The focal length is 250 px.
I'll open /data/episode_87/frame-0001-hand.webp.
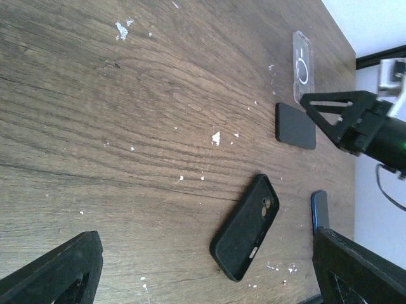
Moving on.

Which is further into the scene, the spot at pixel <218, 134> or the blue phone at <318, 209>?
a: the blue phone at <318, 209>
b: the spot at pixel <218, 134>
a
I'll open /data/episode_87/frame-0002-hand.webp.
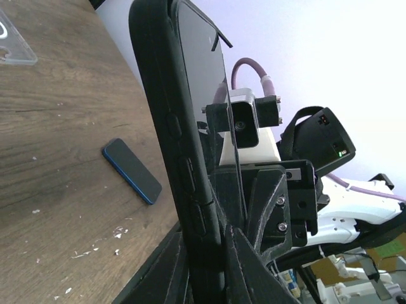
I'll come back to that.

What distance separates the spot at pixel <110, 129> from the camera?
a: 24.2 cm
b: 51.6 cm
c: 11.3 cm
b
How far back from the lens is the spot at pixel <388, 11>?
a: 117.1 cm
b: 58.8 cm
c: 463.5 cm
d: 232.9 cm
b
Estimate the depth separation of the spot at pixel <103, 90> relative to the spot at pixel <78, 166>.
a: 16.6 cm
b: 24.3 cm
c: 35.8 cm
a
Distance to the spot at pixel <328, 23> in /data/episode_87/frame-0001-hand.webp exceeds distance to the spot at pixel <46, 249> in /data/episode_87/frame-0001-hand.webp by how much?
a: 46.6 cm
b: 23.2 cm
a
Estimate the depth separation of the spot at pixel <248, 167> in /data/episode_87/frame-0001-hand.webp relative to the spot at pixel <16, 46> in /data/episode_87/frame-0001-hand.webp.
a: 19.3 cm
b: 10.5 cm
a
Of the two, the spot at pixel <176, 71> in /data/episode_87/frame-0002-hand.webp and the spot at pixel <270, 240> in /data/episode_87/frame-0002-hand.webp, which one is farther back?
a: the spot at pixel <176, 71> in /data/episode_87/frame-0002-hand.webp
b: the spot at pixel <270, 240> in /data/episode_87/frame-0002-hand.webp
b
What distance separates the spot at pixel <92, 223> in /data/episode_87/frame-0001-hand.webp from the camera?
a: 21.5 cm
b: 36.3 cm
a
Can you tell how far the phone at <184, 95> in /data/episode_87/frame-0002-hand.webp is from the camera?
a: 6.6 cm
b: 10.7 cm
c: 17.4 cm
a
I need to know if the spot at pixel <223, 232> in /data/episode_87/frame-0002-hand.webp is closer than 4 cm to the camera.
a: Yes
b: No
b
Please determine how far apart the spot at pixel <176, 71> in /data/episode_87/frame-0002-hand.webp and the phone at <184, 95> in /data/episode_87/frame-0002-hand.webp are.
0.6 cm
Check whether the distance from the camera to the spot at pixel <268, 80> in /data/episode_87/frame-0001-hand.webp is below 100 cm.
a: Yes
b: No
a
